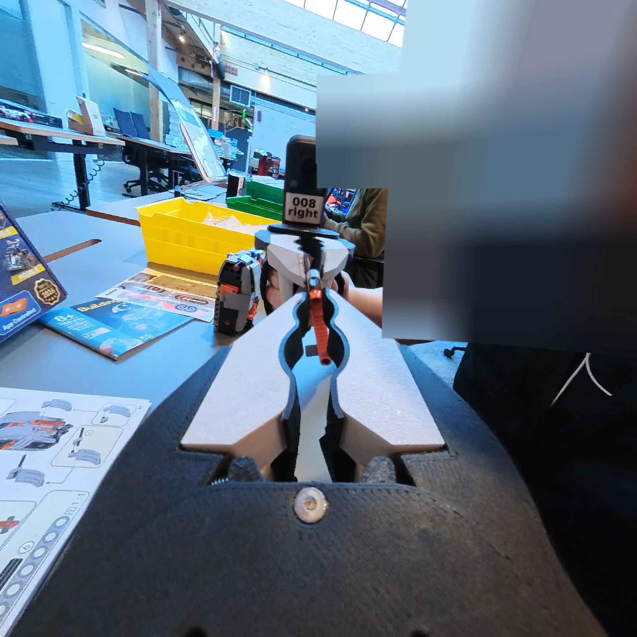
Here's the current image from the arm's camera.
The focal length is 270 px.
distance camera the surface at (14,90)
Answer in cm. about 372.9cm
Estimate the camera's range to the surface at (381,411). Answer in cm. about 7.2cm
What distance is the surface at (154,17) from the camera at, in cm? about 438.4cm
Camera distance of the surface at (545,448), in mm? about 220mm
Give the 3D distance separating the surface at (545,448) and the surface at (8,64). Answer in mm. about 6591mm
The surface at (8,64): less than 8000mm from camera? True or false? true
